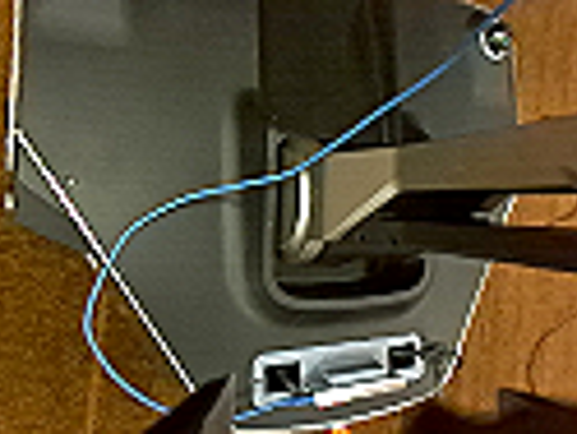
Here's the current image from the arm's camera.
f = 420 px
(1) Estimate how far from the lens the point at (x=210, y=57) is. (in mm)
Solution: 430
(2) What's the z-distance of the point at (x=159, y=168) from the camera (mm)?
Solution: 400
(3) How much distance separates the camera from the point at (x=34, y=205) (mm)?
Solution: 410
